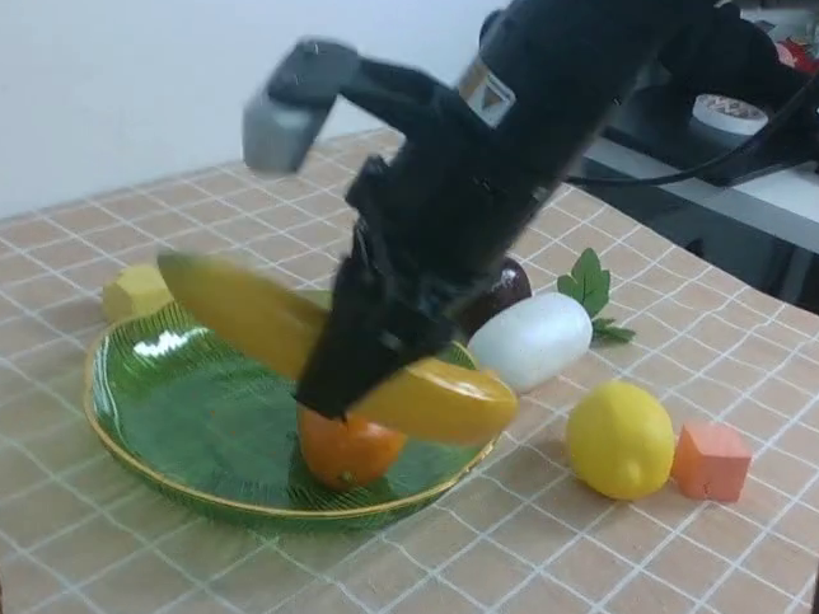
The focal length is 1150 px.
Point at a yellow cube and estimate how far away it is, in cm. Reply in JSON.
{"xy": [137, 291], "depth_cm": 75.6}
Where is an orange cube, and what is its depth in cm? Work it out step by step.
Location: (714, 459)
Edges: (707, 500), (718, 423)
Size in pixels = sqrt((718 - 707)^2 + (500 - 423)^2) = 78 px
Physical size ≈ 5.0 cm
Depth = focal length * physical size / size in pixels = 1150 * 5.0 / 78 = 73.7 cm
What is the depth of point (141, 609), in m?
0.558
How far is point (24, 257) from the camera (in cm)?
84.4
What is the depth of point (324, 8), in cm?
108.0
